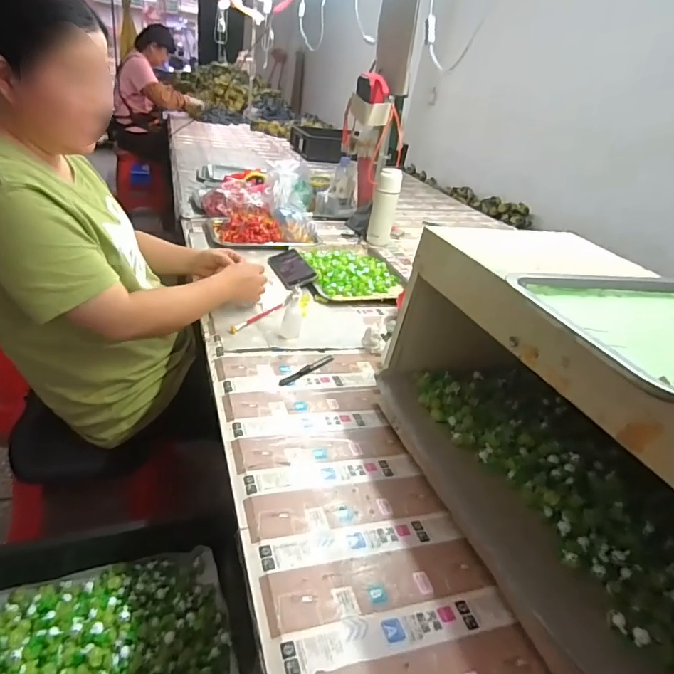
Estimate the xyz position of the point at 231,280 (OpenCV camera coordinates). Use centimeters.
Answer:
(-21.0, -11.3, 86.7)

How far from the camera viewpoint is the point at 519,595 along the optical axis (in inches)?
20.30

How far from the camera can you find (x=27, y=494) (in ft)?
3.153

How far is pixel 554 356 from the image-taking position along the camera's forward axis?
0.497 meters

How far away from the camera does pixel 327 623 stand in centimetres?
45.2

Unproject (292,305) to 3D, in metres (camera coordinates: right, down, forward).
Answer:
(-0.086, -0.060, 0.839)

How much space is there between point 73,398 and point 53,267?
0.266 metres

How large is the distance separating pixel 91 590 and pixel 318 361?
48.3cm

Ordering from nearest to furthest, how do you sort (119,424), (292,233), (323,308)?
(119,424) → (323,308) → (292,233)

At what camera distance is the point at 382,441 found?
0.679 metres

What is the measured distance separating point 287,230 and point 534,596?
0.967 meters

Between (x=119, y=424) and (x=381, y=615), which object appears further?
(x=119, y=424)

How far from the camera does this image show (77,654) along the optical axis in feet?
1.793

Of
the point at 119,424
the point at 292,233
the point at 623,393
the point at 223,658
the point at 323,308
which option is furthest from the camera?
the point at 292,233

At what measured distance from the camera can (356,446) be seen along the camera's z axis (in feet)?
2.162

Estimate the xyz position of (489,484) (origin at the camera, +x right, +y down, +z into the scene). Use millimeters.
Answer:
(198, 193, 633)

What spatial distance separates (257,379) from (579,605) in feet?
1.603

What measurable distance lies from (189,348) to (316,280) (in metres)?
0.325

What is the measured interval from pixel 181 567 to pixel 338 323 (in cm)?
51.6

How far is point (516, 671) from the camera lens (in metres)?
0.462

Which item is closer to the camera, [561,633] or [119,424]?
[561,633]

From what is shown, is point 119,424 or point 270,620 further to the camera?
point 119,424

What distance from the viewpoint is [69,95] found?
64.0 cm
